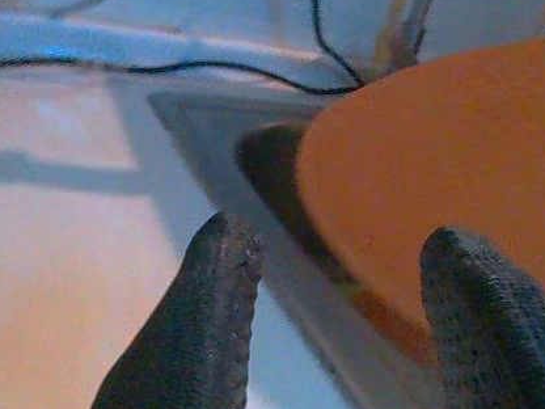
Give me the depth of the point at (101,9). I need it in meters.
approx. 0.448 meters
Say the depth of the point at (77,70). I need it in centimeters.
approx. 43.4 centimeters
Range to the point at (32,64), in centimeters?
approx. 41.8 centimeters
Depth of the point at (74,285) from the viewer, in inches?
approx. 8.5 inches
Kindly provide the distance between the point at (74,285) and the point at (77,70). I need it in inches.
approx. 10.7 inches
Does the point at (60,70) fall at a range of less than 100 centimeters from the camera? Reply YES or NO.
YES
